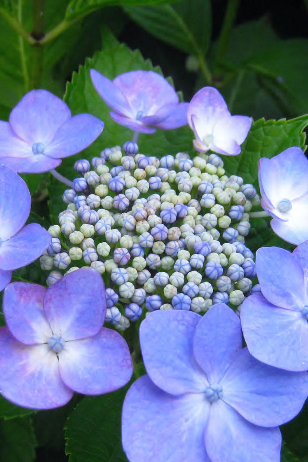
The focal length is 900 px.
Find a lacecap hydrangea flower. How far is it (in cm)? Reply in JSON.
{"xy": [156, 232], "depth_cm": 26.8}
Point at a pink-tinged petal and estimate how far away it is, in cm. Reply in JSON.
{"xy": [172, 351], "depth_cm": 24.7}
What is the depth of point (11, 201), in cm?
26.8
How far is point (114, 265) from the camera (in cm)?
26.5
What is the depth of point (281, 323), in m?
0.255
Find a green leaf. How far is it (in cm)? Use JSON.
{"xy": [97, 107], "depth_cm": 33.0}
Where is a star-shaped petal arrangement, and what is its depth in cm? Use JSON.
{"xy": [141, 100], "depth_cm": 31.5}
